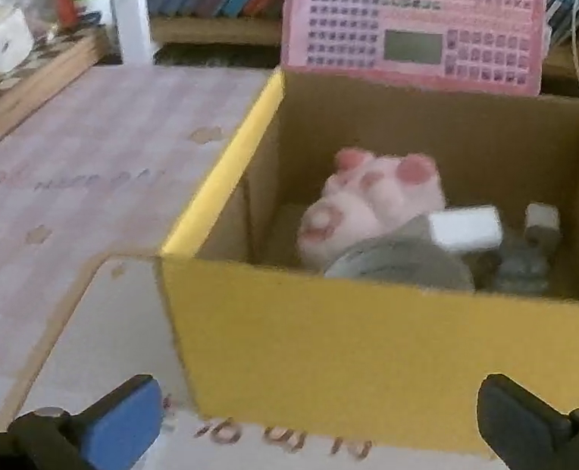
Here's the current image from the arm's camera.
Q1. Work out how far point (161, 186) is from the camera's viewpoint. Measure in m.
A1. 0.496 m.

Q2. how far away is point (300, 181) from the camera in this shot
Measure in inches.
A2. It's about 17.4 in away.

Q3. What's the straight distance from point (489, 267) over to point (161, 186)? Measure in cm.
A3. It's about 29.5 cm.

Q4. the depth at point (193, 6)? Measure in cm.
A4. Roughly 76.8 cm from the viewpoint.

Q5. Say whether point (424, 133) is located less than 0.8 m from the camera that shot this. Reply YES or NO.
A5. YES.

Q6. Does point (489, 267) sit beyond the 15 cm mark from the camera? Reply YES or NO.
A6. YES.

